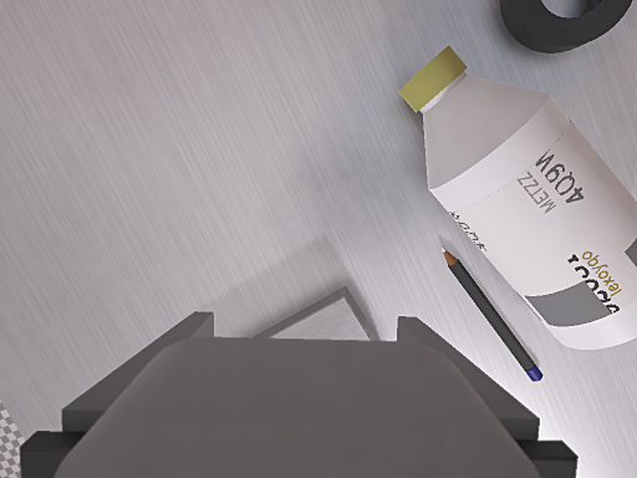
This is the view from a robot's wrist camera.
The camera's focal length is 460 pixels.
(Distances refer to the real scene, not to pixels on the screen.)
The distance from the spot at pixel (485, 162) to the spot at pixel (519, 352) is 13.2 cm.
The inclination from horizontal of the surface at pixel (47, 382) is 0 degrees.
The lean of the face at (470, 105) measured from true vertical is 55 degrees.
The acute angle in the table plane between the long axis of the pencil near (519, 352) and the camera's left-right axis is 53 degrees.
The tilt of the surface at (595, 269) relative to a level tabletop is 8 degrees.
